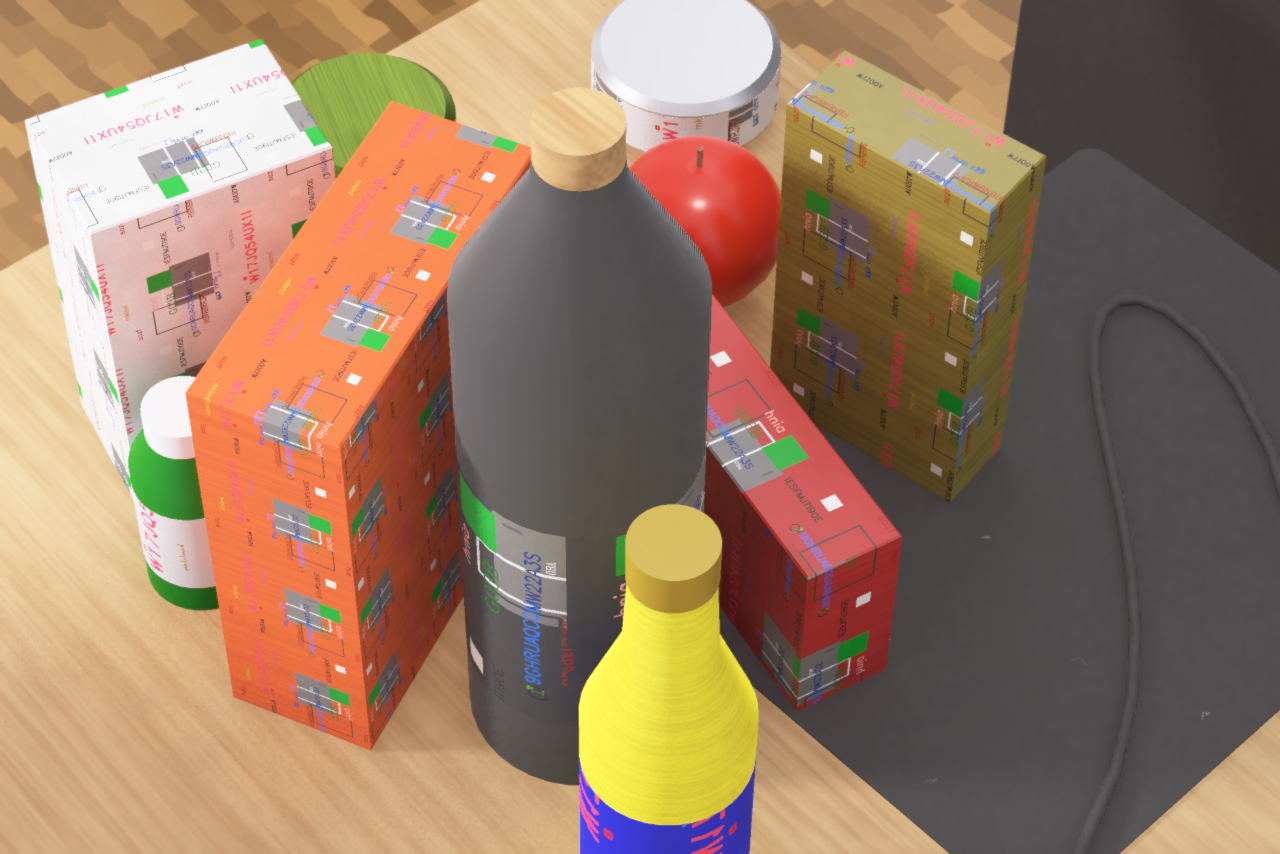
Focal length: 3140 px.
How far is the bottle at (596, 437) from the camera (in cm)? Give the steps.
True span ≈ 8.5 cm
Edges: (455, 437), (705, 437)
Span in pixels = 705 - 455 = 250 px
Distance from the camera = focal length × true span / span in pixels = 3140 × 8.5 / 250 = 106.8 cm
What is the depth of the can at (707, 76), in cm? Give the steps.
True span ≈ 8.3 cm
Edges: (591, 76), (779, 76)
Span in pixels = 779 - 591 = 188 px
Distance from the camera = focal length × true span / span in pixels = 3140 × 8.3 / 188 = 138.6 cm
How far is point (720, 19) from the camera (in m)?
1.409
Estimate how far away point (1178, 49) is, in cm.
174.4
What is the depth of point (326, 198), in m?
1.130
